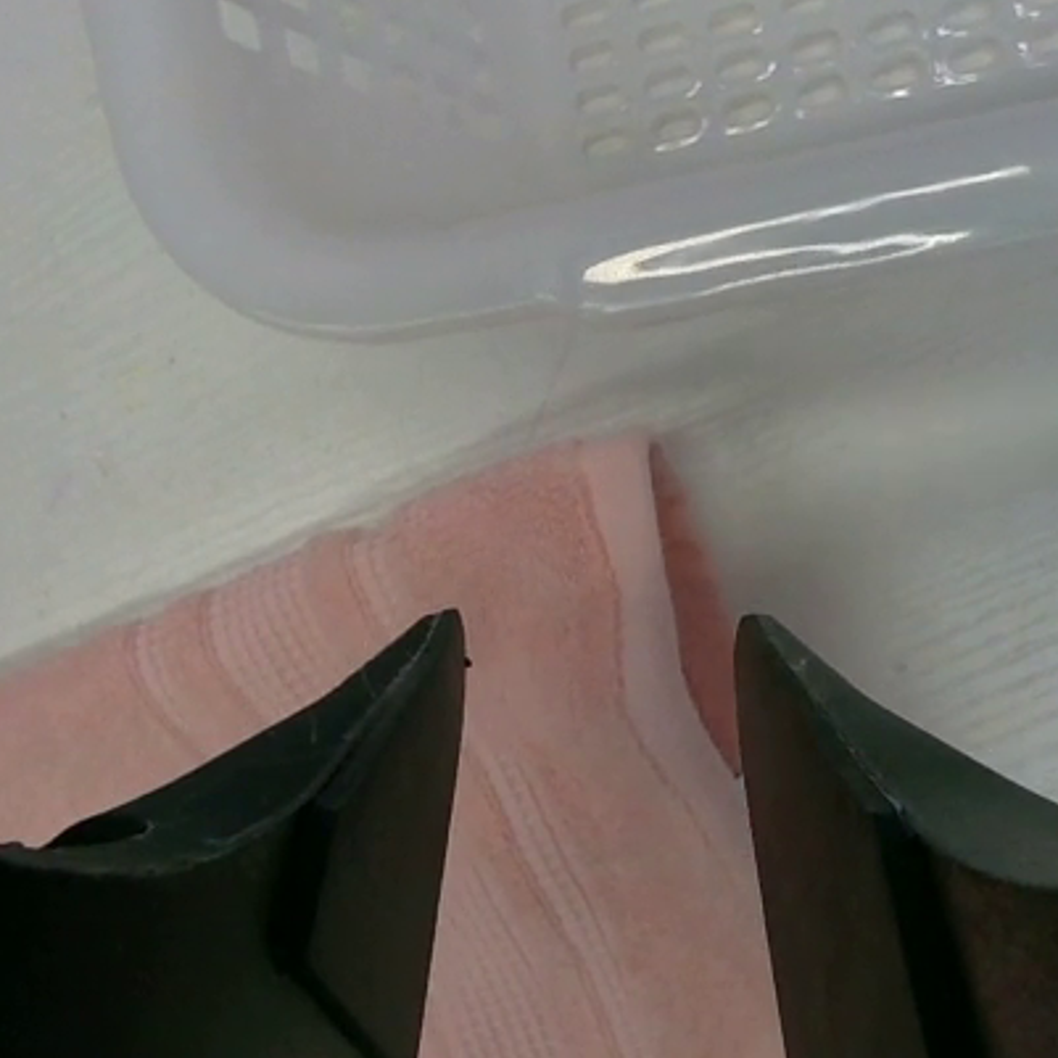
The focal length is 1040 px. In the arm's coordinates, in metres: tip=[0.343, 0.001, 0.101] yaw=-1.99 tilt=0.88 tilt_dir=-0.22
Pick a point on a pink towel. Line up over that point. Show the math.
Pink towel: pixel (600, 998)
Spot straight below the gripper: (691, 588)
Gap right in the picture: about -0.022 m
Gap up in the picture: about -0.100 m
Picture right, in the arm's axes = (cos(yaw), sin(yaw)) = (cos(-1.99), sin(-1.99)) = (-0.407, -0.913)
Picture up, in the arm's axes = (-sin(yaw), cos(yaw)) = (0.913, -0.407)
Move = gap right * picture right + gap up * picture up = -0.022 * (-0.407, -0.913) + (-0.100) * (0.913, -0.407) = (-0.082, 0.061) m
Target = tip + move = (0.343, 0.001) + (-0.082, 0.061) = (0.261, 0.062) m
Length of the move = sqrt((-0.082)^2 + 0.061^2) = 0.102 m
Lined up already (within 0.02 m)? 0.102 >= 0.02, so no
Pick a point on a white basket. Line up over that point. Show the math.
White basket: pixel (412, 96)
Spot straight below the gripper: (691, 588)
Gap right in the picture: about -0.045 m
Gap up in the picture: about 0.095 m
Picture right, in the arm's axes = (cos(yaw), sin(yaw)) = (cos(-1.99), sin(-1.99)) = (-0.407, -0.913)
Picture up, in the arm's axes = (-sin(yaw), cos(yaw)) = (0.913, -0.407)
Move = gap right * picture right + gap up * picture up = -0.045 * (-0.407, -0.913) + 0.095 * (0.913, -0.407) = (0.105, 0.002) m
Target = tip + move = (0.343, 0.001) + (0.105, 0.002) = (0.448, 0.003) m
Length of the move = sqrt(0.105^2 + 0.002^2) = 0.105 m
Lined up already (within 0.02 m)? 0.105 >= 0.02, so no
